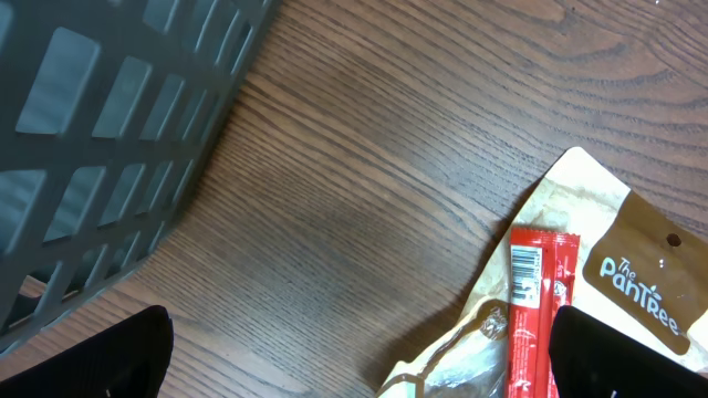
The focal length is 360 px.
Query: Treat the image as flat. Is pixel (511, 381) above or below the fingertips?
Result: below
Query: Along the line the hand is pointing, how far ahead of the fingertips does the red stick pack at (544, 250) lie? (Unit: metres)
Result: 0.091 m
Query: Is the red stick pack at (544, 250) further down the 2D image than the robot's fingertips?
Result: no
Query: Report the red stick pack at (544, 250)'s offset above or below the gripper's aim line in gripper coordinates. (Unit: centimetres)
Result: 3.7 cm down
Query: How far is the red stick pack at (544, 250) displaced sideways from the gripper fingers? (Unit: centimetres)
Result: 10.3 cm right
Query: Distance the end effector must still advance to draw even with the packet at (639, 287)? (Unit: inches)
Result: 3.3 in
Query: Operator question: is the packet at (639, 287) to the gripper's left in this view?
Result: no
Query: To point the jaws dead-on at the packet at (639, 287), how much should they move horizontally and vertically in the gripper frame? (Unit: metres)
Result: 0.158 m right; 0.058 m down
